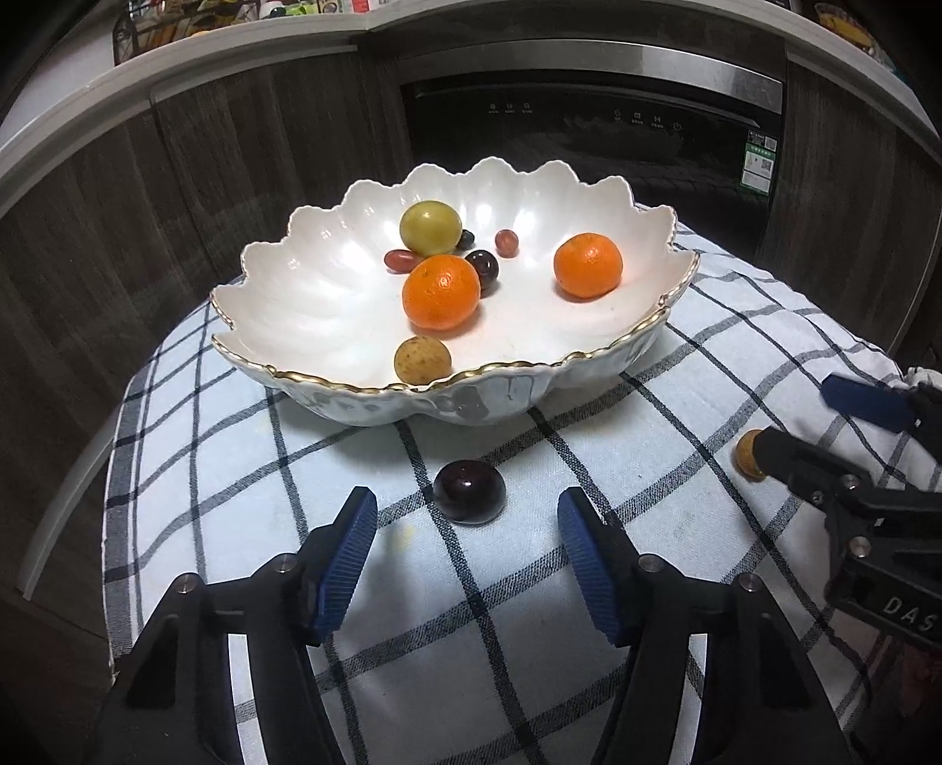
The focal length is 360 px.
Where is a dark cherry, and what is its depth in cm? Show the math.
Position in the image: (469, 489)
Edges: (433, 492), (505, 492)
Size in the image = 505 - 433 = 72 px
Real size: about 2.8 cm
Distance from the camera = focal length * real size / size in the image = 360 * 2.8 / 72 = 14.0 cm
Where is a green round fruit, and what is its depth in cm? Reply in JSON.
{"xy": [430, 226], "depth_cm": 24.5}
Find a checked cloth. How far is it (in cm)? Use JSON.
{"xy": [469, 652], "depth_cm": 10.6}
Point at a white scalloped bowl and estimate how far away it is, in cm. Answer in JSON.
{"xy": [315, 319], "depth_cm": 22.7}
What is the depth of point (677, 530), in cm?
12.4
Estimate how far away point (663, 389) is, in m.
0.174
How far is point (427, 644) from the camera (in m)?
0.109
